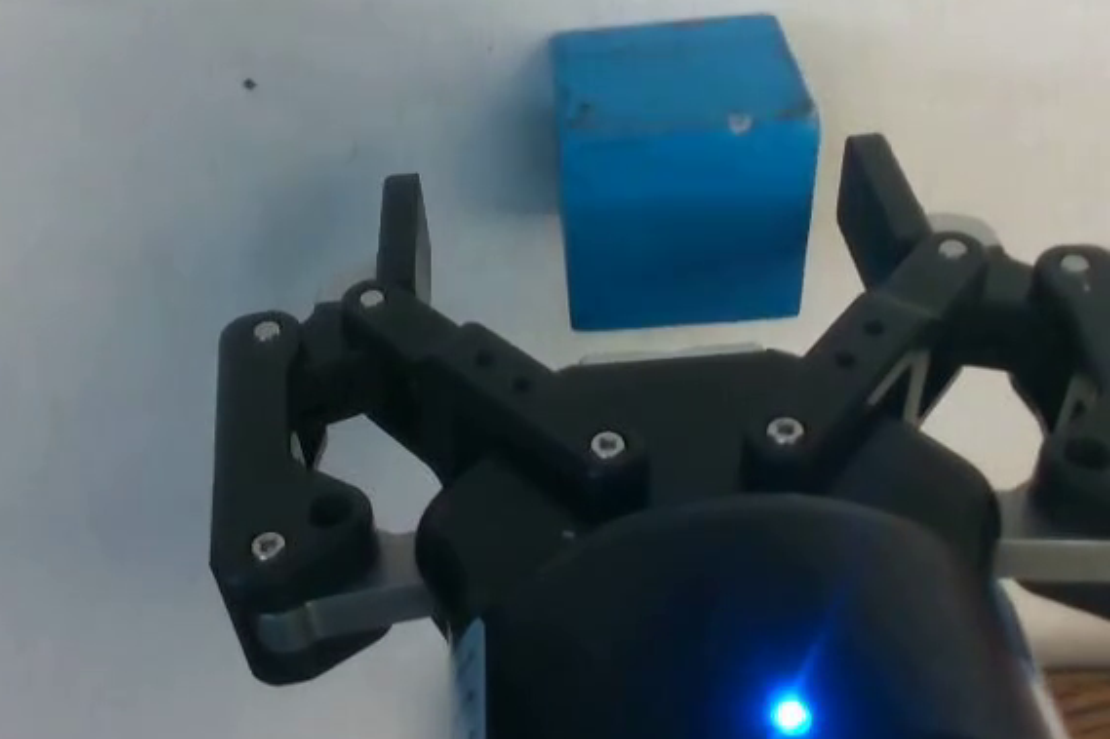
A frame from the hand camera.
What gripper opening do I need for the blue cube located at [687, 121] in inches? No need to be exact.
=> ~2 inches
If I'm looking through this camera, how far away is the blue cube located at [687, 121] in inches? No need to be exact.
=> ~9 inches
